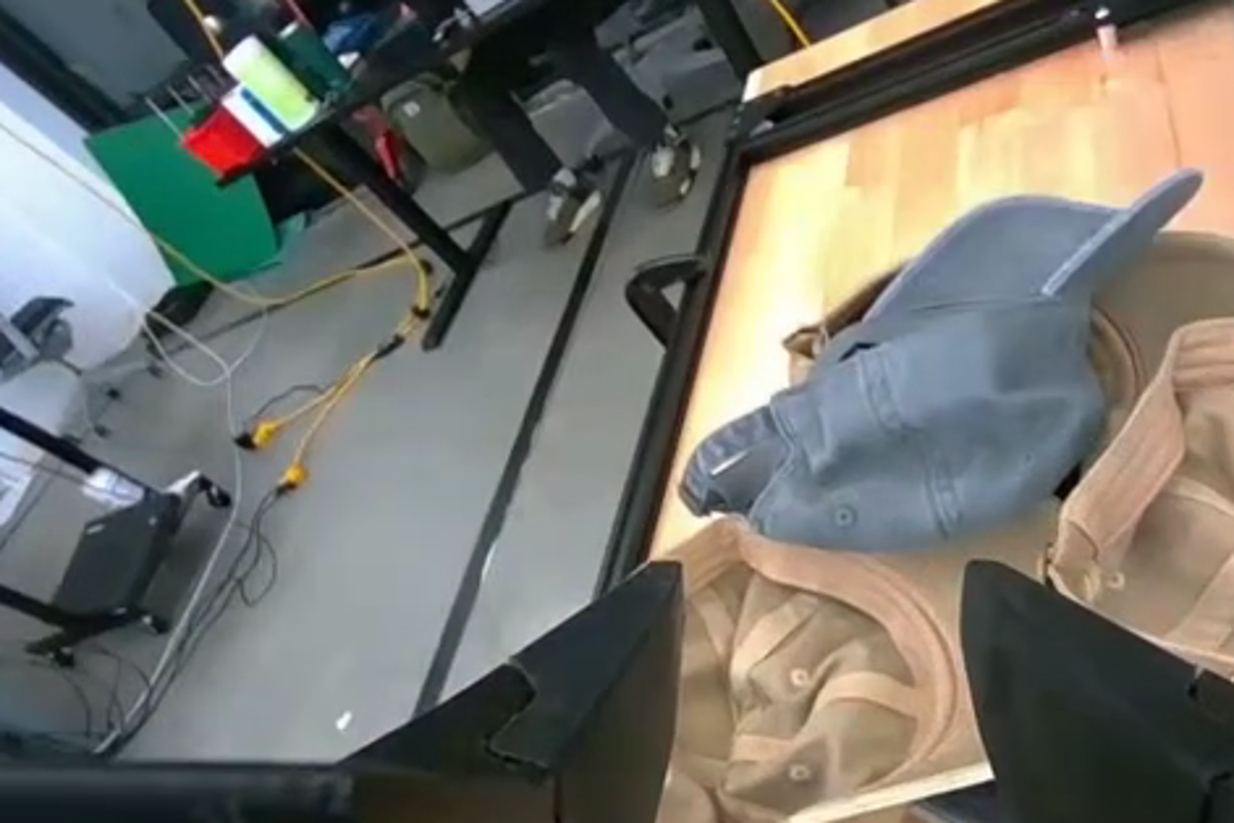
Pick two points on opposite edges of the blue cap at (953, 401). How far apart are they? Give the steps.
True size ≈ 23.7 cm
Edge pixels: (791, 542), (1193, 193)
Apparent size = √((1193 − 791)² + (542 − 193)²) = 532 px
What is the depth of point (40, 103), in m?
4.00
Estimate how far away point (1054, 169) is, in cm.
57.1
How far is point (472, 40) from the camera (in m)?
2.00
